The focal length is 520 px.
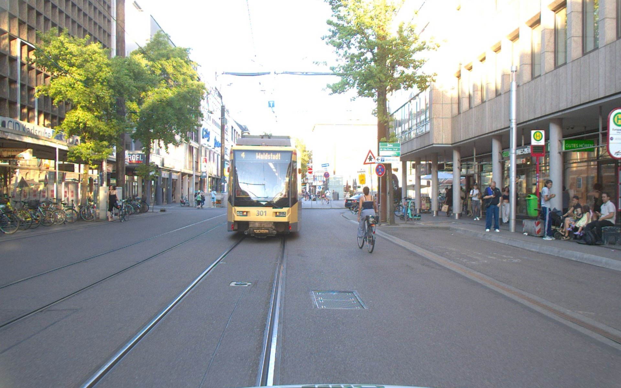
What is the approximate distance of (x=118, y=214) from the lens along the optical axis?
26385mm

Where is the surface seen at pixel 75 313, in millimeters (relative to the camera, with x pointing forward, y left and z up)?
(6800, 3123, -1526)

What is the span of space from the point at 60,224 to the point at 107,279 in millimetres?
15743

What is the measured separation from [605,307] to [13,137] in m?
22.0

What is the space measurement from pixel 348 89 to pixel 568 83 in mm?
9770

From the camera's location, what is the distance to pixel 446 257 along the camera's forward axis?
13.3m

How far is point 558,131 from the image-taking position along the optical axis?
71.2 ft

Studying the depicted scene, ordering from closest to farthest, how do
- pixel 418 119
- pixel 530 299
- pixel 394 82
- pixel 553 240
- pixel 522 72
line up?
pixel 530 299 < pixel 553 240 < pixel 522 72 < pixel 394 82 < pixel 418 119

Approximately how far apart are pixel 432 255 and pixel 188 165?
62798 mm

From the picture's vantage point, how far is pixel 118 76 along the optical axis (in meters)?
24.5

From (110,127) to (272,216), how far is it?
1404 cm

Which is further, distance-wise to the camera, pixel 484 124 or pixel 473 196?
pixel 473 196

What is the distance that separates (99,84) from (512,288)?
2081 centimetres

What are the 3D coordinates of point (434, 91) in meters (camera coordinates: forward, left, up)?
(28.22, -6.44, 5.13)

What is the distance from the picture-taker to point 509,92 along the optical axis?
20759 millimetres

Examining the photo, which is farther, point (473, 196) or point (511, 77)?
point (473, 196)

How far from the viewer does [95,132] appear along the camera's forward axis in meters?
24.1

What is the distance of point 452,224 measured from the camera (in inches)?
909

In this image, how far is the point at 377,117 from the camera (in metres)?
25.9

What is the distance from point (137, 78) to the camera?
26082 mm

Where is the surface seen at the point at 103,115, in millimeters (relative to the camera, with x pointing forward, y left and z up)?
(25349, 10294, 3500)

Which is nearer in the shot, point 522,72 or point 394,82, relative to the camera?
point 522,72

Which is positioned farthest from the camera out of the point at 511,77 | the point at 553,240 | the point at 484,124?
the point at 484,124
